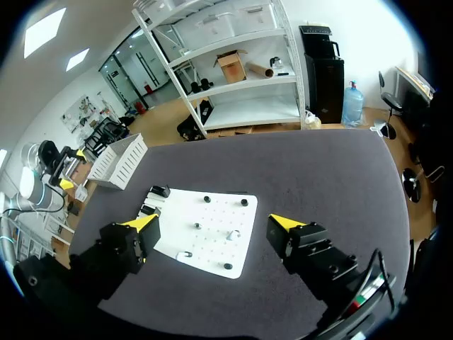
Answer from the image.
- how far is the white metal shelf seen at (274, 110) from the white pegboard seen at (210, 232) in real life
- It comes to 151.4 cm.
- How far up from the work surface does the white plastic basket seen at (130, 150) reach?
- Its top is 8.1 cm up.
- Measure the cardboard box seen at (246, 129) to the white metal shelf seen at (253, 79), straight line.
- Straight line: 58.3 cm.
